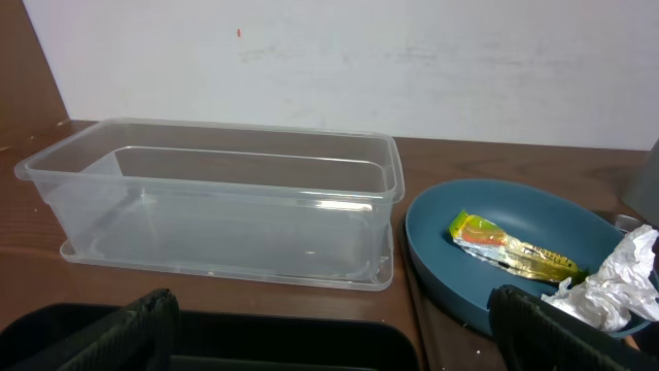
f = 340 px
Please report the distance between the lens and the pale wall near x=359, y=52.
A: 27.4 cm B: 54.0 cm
B

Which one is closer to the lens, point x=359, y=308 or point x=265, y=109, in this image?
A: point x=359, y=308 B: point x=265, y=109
A

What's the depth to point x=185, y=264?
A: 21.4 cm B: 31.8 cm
B

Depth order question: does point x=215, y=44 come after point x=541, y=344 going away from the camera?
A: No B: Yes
B

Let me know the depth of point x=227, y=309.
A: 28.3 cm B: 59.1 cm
A

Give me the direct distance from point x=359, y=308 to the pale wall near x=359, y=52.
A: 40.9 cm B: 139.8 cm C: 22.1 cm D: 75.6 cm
A

